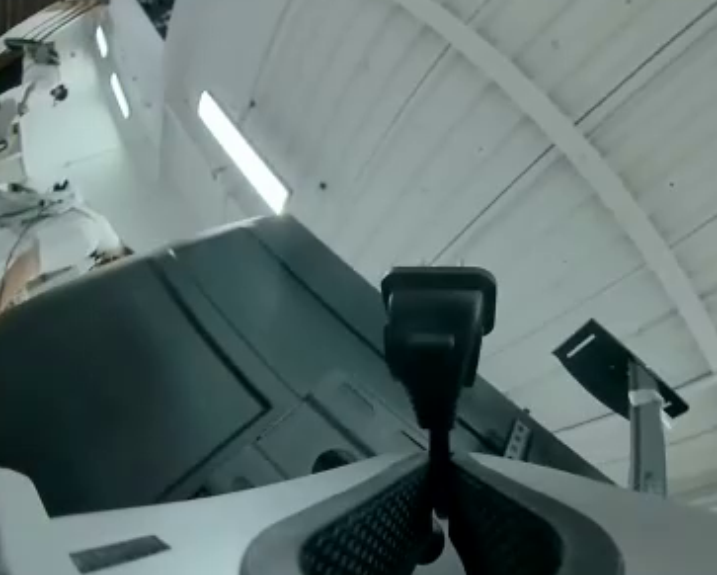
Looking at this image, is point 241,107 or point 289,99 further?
point 241,107

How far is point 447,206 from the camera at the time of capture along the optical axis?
5.298 ft

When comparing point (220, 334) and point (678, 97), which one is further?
point (678, 97)

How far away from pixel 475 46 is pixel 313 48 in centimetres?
118.1

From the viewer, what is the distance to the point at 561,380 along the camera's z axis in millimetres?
1510

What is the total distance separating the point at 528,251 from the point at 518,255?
2.45 inches

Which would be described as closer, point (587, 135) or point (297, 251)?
point (297, 251)

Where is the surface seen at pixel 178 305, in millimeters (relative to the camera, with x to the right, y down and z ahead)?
(-210, 18, 340)

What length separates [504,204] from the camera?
1.390 m

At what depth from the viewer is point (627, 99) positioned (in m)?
0.820

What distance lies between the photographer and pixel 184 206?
3729mm

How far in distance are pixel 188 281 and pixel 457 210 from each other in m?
1.493

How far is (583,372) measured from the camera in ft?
1.379

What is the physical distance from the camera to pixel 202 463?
23.3cm

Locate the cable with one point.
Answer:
(437, 325)

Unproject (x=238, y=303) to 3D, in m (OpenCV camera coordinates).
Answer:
(-0.148, 0.018, 0.370)

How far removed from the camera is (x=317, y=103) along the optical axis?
1.925 meters

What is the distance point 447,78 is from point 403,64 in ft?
0.918
